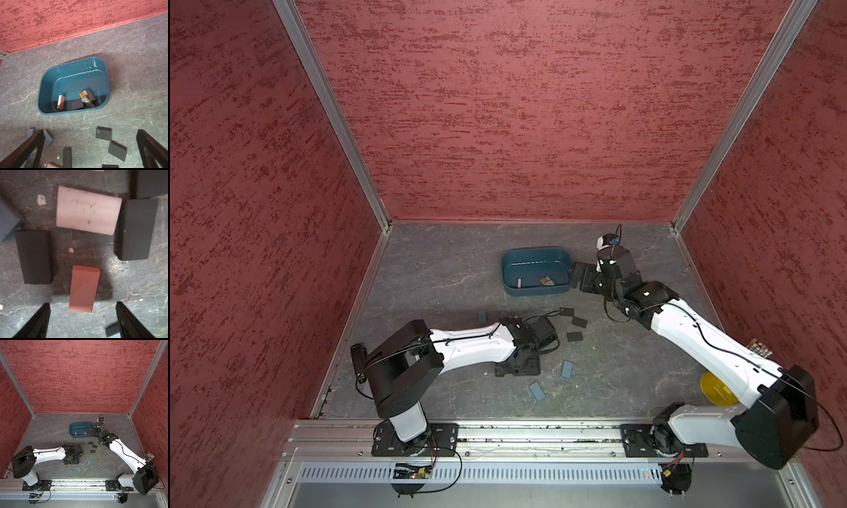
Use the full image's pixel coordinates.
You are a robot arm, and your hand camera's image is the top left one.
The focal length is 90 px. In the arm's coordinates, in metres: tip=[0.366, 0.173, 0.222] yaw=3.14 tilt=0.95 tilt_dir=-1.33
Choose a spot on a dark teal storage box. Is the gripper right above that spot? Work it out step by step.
Dark teal storage box: pixel (44, 87)
Spot straight below the gripper: (113, 133)
Offset right in the image: about -0.232 m
Offset up in the image: about 0.141 m
Image right, in the arm's axes = (cos(yaw), sin(yaw)) = (cos(3.14), sin(3.14)) = (-1.000, 0.002)
Image up, in the arm's axes = (-sin(yaw), cos(yaw)) = (-0.002, -1.000)
Move = offset right * image right + offset up * image up = -0.232 * (-1.000, 0.002) + 0.141 * (-0.002, -1.000) = (0.232, -0.141) m
New position = tip + move = (0.366, 0.173) + (0.232, -0.141) = (0.598, 0.032) m
Distance to move = sqrt(0.232^2 + (-0.141)^2) = 0.271 m
Lined up (within 0.02 m)? 0.271 >= 0.02, so no
